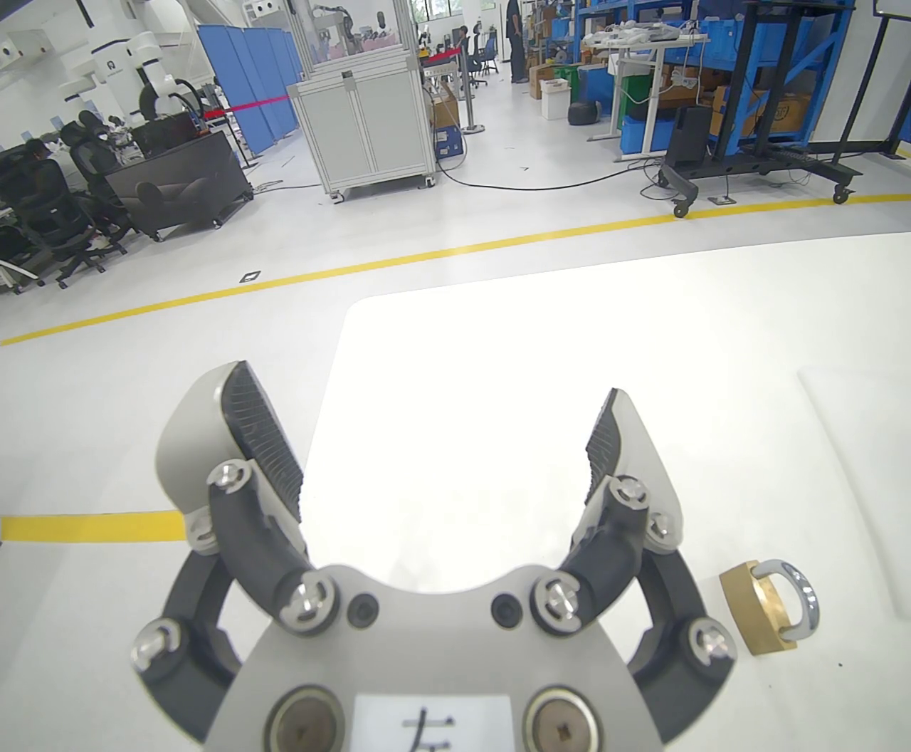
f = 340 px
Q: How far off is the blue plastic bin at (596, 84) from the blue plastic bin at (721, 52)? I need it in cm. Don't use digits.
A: One hundred seventy-two centimetres.
